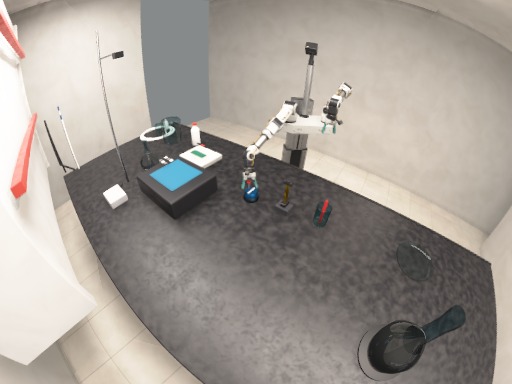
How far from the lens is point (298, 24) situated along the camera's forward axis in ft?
8.99

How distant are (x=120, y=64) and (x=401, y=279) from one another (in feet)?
13.27

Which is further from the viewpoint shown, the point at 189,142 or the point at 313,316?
the point at 189,142

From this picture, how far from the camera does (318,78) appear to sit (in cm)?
312.9

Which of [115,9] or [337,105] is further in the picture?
[115,9]

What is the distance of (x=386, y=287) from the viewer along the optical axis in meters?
0.86

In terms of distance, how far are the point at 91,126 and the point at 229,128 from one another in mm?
2933

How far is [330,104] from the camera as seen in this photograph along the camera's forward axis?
1142 mm

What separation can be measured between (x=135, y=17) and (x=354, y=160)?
176.68 inches

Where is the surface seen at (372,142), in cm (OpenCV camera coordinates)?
(199.5, -84.8, 313.0)

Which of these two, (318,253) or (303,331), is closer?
(303,331)

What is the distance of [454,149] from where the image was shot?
2.20 meters

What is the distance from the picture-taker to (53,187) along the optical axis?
7.035ft

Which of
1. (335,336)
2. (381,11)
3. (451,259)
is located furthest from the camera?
(381,11)

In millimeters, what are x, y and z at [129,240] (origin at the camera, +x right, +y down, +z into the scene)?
(-725, 278, 1026)

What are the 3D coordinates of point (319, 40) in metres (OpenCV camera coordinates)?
(1.054, -2.515, 2.725)

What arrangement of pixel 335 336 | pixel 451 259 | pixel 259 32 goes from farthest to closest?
1. pixel 259 32
2. pixel 451 259
3. pixel 335 336

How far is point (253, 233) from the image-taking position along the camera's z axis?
113.9 centimetres

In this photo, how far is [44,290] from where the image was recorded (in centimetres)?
45.8

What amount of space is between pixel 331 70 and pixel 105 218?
3619mm

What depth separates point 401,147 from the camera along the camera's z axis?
9.288 feet

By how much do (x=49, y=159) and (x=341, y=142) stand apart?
4.84 m

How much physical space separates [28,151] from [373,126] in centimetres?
401.1
